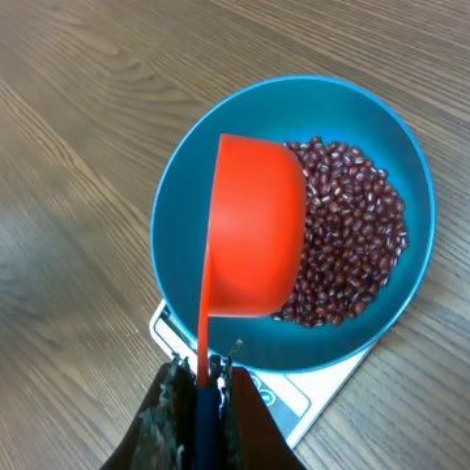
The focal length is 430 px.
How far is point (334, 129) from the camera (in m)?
0.27
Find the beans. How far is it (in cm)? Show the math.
Pixel: (353, 242)
Edge pixels: (338, 323), (349, 145)
Apparent size = sqrt((349 - 338)**2 + (323 - 145)**2) = 178 px
Physical size ~ 11.3 cm
Depth = focal length * physical size / apparent size = 430 * 11.3 / 178 = 27.3 cm
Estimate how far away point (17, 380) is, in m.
0.46
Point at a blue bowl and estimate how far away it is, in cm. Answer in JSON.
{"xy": [184, 171], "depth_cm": 28.4}
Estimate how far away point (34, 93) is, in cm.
53.7
